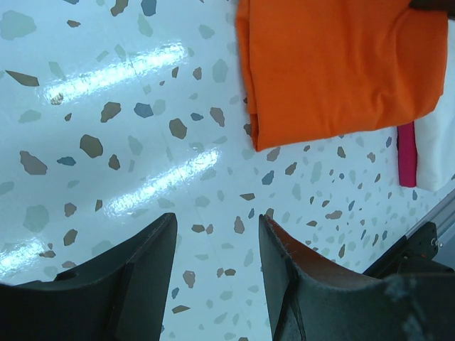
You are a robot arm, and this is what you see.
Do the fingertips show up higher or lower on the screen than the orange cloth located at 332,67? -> lower
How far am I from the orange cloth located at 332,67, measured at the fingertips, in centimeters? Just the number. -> 22.3
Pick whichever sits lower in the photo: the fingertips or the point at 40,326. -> the point at 40,326
